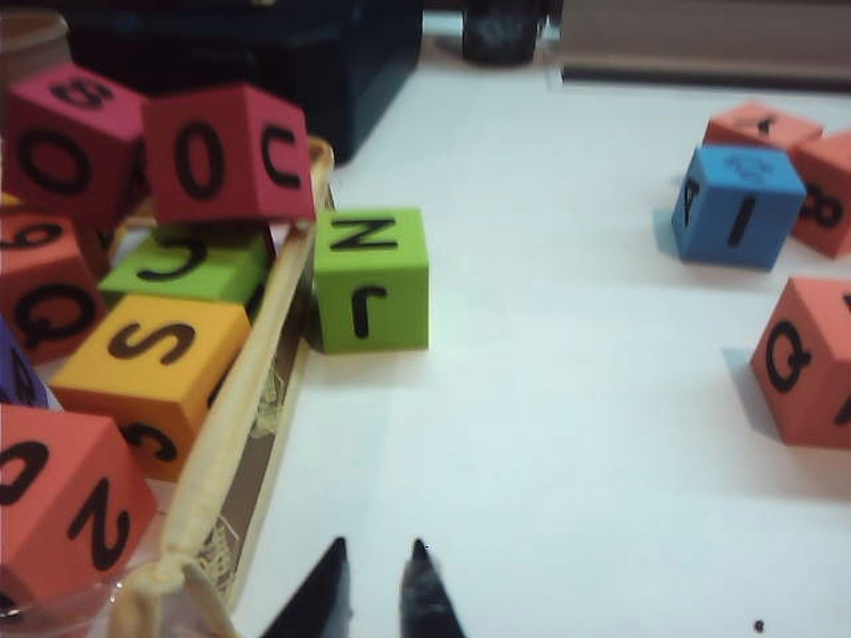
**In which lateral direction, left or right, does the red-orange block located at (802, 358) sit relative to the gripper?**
Right

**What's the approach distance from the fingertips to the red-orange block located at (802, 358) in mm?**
143 mm

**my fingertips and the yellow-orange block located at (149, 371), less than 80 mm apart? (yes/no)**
No

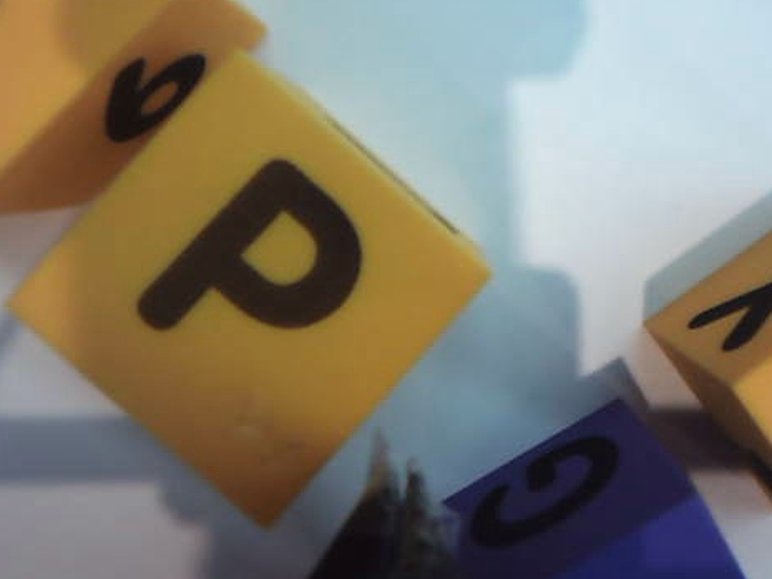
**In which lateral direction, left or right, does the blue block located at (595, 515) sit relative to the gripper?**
Right

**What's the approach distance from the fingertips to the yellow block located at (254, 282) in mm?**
24 mm

